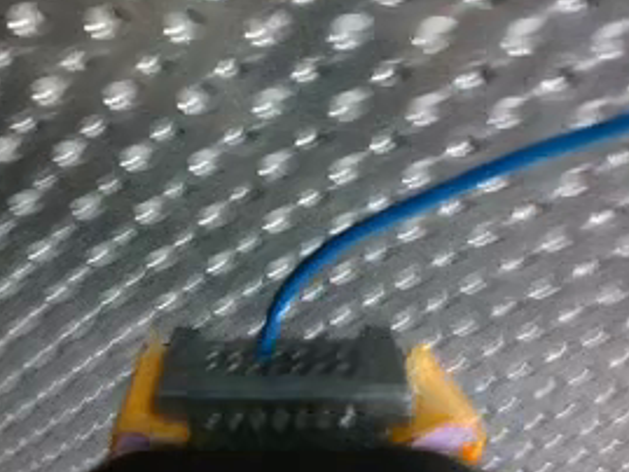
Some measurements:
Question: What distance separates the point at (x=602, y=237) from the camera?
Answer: Roughly 20.4 centimeters

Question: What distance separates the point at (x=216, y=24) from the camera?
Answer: Roughly 17.3 centimeters

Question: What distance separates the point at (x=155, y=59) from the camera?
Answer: Roughly 18.1 centimeters

